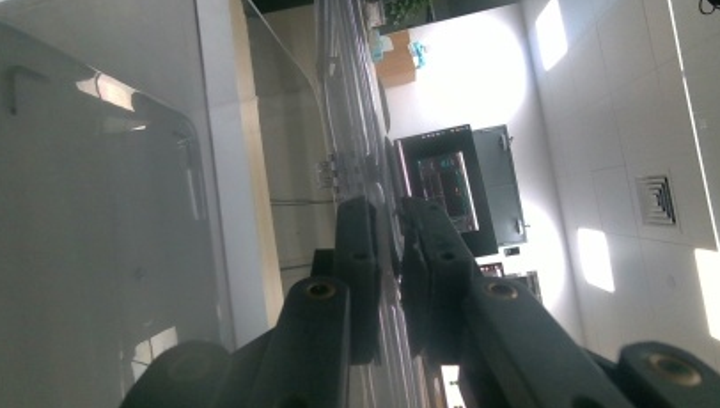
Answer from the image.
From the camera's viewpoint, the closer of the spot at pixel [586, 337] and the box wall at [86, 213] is the box wall at [86, 213].
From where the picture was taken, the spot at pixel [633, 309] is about 3.1m away.
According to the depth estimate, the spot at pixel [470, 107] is 3.9m from the camera.
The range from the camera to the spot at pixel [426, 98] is 4.0m.
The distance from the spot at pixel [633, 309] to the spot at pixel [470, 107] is 2.3m.
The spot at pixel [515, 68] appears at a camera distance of 3.9m.
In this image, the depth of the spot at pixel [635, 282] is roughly 3.0m.
